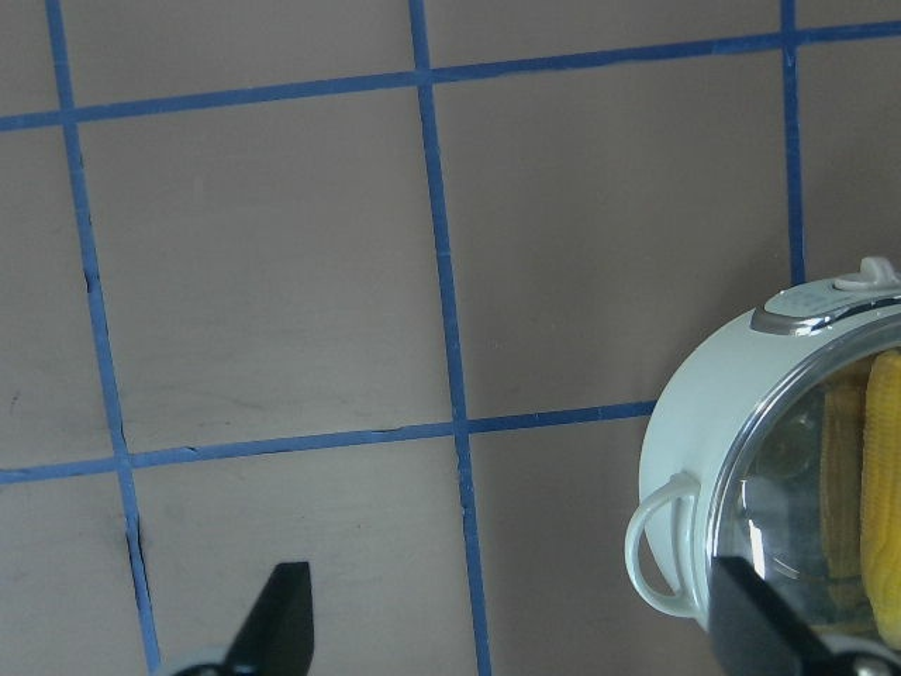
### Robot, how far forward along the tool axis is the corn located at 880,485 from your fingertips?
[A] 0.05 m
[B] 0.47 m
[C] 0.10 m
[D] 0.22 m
D

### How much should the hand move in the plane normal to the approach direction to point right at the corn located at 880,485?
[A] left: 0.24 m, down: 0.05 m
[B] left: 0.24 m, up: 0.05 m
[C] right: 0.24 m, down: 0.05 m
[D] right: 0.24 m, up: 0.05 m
C

